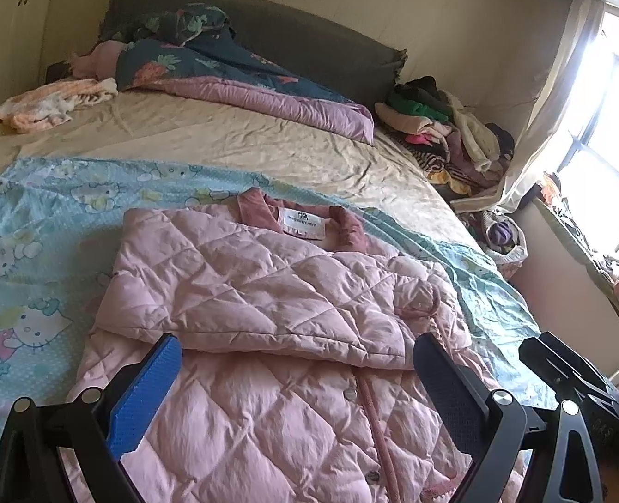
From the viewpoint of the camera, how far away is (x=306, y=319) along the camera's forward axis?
272 mm

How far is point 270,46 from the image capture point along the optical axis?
1472mm

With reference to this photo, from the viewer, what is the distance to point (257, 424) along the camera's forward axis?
21.4 centimetres

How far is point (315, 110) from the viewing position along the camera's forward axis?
114.2 cm

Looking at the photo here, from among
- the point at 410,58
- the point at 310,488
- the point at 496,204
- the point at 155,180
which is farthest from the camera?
the point at 410,58

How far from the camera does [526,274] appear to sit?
1.487 metres

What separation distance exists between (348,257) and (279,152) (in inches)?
20.32

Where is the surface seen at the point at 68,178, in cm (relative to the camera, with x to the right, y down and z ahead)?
(-45.0, -14.4, 37.9)

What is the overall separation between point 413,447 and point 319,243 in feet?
1.141

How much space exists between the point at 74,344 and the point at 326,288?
0.289 m

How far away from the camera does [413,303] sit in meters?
0.380

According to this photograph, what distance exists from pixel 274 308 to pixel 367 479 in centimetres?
19.6

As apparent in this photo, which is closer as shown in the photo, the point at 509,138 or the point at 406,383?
the point at 406,383

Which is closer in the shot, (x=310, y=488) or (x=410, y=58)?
(x=310, y=488)

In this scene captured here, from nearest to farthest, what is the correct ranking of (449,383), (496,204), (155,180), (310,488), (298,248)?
(449,383), (310,488), (298,248), (155,180), (496,204)

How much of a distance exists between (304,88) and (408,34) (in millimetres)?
1369

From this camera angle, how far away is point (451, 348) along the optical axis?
370 mm

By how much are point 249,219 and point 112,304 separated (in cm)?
24.5

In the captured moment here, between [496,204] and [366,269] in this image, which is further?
[496,204]

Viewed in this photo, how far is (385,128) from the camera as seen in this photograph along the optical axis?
1784 millimetres

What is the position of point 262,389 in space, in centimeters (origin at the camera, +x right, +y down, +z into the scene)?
(-4.4, 13.0, 24.4)

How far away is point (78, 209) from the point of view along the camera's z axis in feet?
1.113

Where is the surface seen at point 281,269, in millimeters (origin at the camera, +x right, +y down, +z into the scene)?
(-32, 20, 322)
